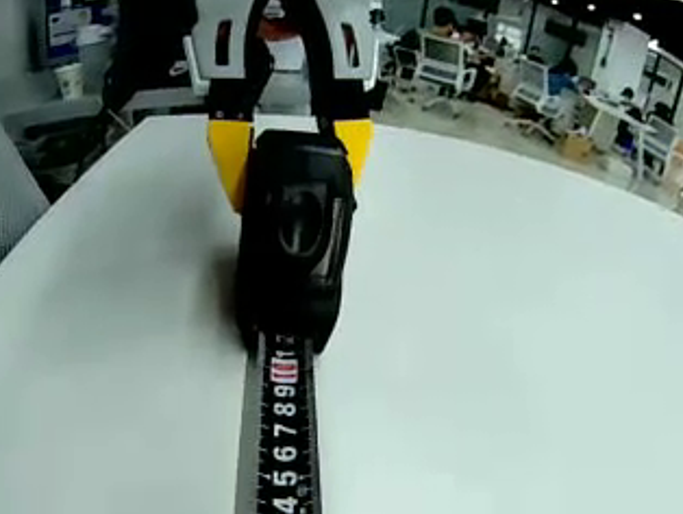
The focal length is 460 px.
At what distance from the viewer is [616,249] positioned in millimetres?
404

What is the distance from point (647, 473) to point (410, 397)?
0.133 meters

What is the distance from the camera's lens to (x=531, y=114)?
4409 millimetres

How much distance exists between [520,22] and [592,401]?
5771 mm

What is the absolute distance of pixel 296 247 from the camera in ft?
0.611

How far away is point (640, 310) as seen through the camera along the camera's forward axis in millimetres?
312

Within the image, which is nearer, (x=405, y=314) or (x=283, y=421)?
(x=283, y=421)

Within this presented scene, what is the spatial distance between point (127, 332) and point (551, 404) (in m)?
0.209

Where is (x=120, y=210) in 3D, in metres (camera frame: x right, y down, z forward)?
(-0.155, -0.040, 0.304)

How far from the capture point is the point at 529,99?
14.221ft

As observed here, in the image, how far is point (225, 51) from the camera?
0.211 metres

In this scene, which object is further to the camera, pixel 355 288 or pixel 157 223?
pixel 157 223

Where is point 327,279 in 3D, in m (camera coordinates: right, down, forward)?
(-0.006, 0.010, 0.192)

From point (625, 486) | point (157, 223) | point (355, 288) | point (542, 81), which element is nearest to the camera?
point (625, 486)

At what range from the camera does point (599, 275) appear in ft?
1.118

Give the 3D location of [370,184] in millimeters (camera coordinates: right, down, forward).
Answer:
(26, -63, 393)

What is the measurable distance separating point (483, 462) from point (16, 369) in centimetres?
21.0

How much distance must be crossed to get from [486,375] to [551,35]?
231.69 inches

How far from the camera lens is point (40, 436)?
141mm

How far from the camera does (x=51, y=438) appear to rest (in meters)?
0.141

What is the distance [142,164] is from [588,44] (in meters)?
5.895

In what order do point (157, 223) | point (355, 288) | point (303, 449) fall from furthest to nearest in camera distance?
point (157, 223), point (355, 288), point (303, 449)

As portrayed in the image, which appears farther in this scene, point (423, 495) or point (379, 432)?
point (379, 432)
